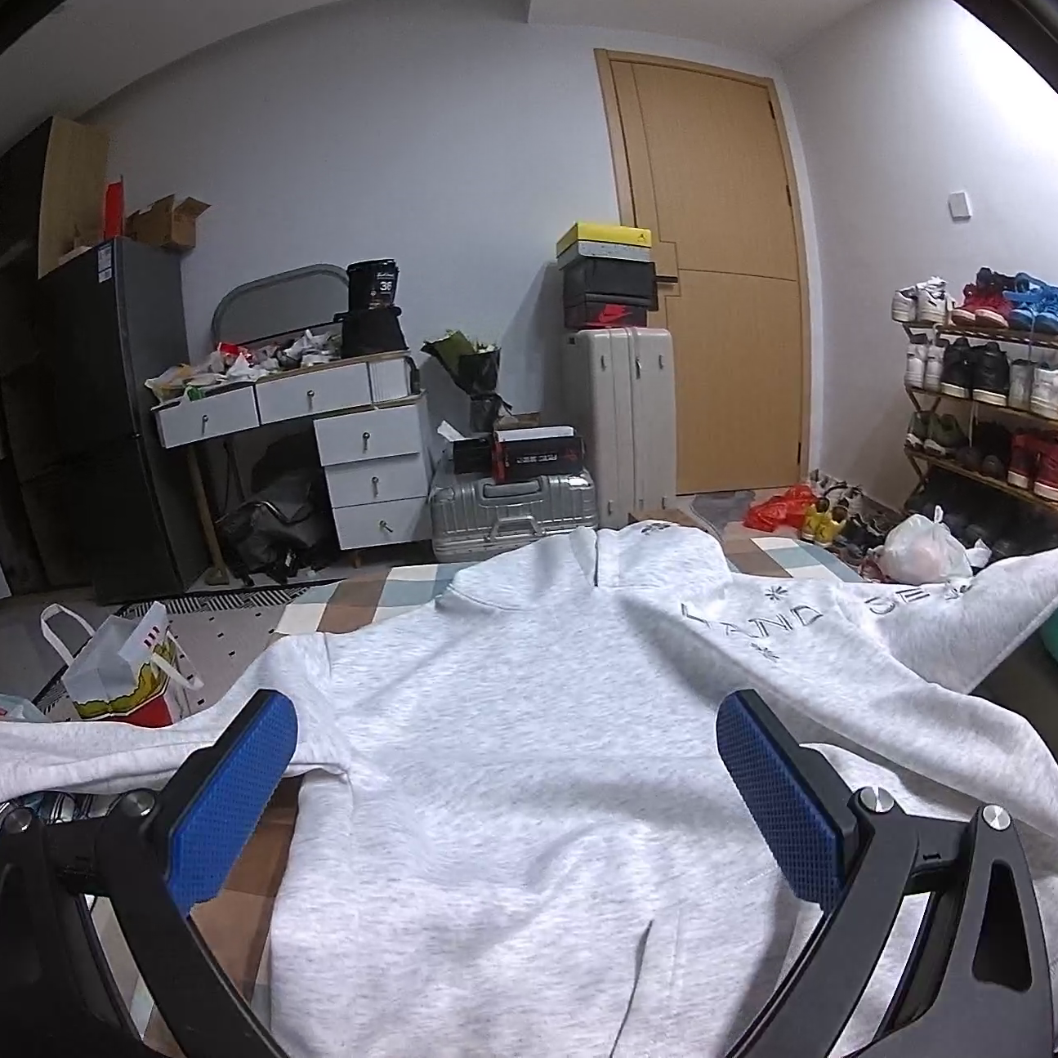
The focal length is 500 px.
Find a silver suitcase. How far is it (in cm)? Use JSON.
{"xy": [479, 517], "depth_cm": 133.1}
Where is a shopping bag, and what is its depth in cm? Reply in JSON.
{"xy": [130, 672], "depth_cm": 68.9}
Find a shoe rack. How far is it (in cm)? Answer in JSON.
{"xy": [924, 399], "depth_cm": 112.2}
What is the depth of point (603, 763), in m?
0.278
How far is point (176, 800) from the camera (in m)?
0.063
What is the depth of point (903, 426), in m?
1.395
